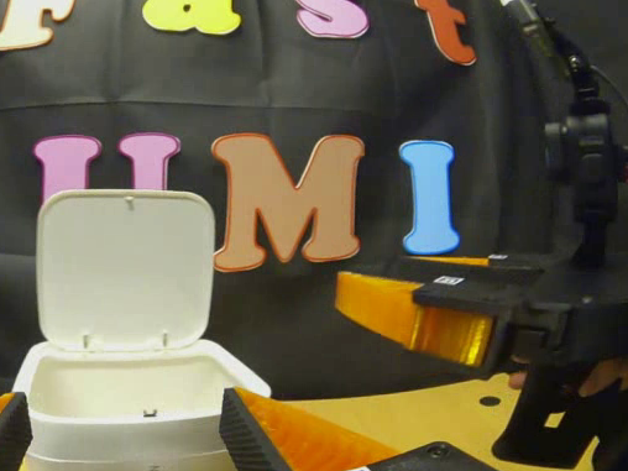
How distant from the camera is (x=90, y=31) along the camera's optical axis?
66.3 cm

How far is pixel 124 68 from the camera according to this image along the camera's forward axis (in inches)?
27.25

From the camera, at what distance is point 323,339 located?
2.797 feet

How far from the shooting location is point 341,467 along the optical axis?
93mm

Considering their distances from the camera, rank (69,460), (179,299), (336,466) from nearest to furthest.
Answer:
(336,466)
(69,460)
(179,299)

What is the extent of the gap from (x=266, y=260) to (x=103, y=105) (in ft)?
1.649

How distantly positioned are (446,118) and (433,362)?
645 mm

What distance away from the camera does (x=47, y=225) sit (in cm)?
31.3

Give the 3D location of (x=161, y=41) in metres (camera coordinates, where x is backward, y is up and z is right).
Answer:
(-0.719, 0.491, -0.295)

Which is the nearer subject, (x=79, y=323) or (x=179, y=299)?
(x=79, y=323)

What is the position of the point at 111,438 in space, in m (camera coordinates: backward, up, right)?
(-0.213, -0.165, -0.119)

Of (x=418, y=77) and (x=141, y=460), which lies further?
(x=418, y=77)

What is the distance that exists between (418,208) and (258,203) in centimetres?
37.3

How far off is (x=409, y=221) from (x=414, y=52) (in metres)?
0.455

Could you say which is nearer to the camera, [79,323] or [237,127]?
[79,323]

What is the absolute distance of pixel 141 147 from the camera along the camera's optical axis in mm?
702

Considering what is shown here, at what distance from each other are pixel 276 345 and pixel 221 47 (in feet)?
2.447

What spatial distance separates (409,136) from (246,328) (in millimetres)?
598

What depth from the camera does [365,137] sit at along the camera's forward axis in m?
0.846

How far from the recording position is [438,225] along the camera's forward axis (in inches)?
35.13

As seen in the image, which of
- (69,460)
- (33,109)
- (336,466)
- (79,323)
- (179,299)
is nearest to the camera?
(336,466)

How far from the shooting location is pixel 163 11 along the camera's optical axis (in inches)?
28.34

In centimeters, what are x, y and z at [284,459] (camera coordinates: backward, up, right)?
(-9.7, -7.2, 0.0)
